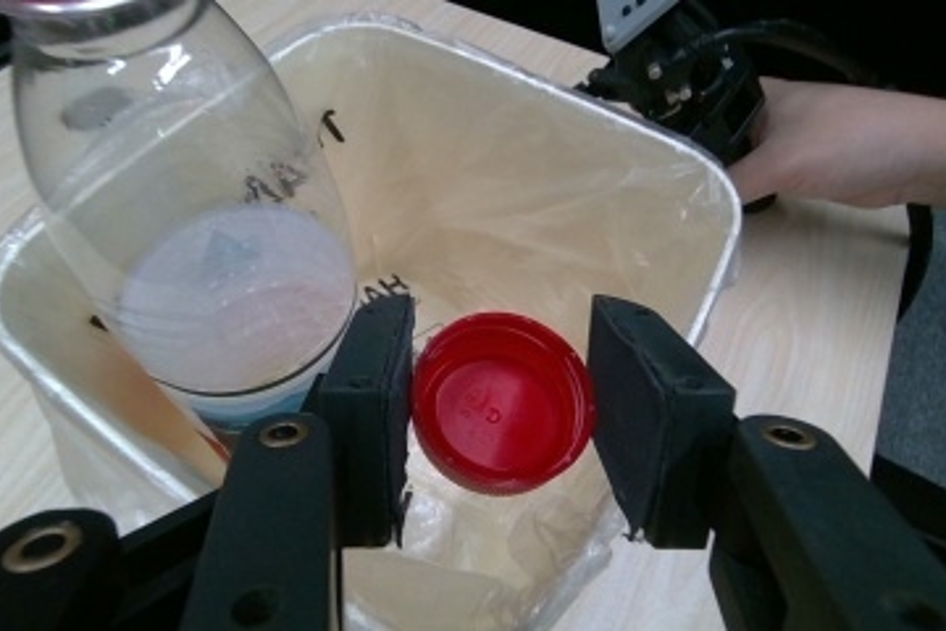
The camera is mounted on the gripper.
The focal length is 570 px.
width (the red cap near (503, 393))	2.8cm.
the bin z-depth	22.2cm.
distance the red cap near (503, 393) to the bottle near (198, 227)	6.6cm.
the bottle depth	10.9cm.
